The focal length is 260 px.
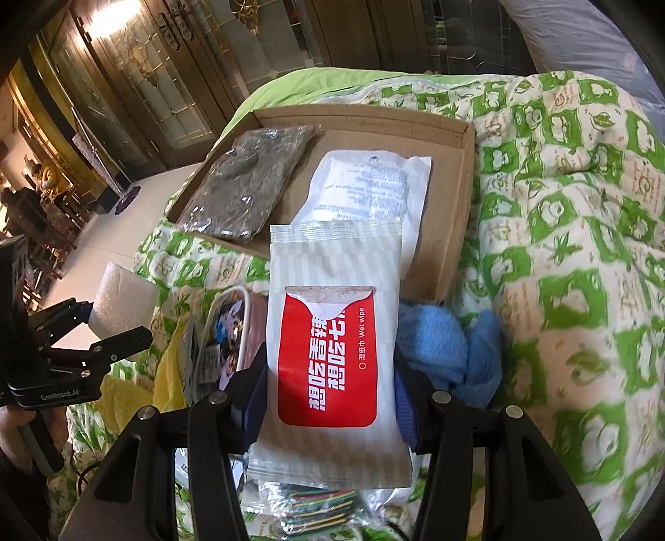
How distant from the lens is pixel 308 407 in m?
0.090

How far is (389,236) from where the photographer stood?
0.119 metres

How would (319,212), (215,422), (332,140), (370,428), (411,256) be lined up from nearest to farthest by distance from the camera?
(215,422), (370,428), (411,256), (319,212), (332,140)

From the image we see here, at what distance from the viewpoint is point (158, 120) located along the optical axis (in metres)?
1.147

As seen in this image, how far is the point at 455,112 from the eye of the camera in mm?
207

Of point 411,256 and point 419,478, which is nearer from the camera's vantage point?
point 419,478

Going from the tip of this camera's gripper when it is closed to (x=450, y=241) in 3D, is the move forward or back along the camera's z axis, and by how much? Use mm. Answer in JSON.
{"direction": "forward", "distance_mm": 47}

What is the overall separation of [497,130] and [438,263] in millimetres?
162

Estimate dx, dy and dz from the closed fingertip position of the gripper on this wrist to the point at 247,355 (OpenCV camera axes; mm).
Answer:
(-54, 11, 24)

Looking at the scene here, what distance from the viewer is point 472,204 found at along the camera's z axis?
21.7cm

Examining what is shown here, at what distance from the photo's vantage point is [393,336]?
0.100 m

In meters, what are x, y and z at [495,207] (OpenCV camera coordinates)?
(0.145, -0.065, 0.184)

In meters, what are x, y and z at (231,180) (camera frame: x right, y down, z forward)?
(-0.108, -0.109, 0.249)

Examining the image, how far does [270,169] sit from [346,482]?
27.3 centimetres

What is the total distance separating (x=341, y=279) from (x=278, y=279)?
1.12 inches

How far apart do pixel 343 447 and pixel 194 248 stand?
0.878 ft

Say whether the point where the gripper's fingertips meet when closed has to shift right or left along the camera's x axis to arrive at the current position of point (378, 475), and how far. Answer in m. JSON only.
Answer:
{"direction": "right", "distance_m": 0.018}

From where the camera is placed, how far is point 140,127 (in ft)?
3.949

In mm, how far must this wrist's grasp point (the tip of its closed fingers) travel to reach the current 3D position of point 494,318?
104

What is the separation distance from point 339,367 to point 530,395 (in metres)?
0.100

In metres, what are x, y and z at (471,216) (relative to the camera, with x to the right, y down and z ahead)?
(0.136, -0.062, 0.213)

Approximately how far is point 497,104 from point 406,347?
0.255m

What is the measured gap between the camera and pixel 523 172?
0.554 ft

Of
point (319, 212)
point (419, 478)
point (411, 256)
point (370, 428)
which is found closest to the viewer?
point (370, 428)

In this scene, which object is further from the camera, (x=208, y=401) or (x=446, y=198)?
(x=446, y=198)

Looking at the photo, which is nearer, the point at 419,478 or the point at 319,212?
the point at 419,478

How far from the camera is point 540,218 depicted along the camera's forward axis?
137mm
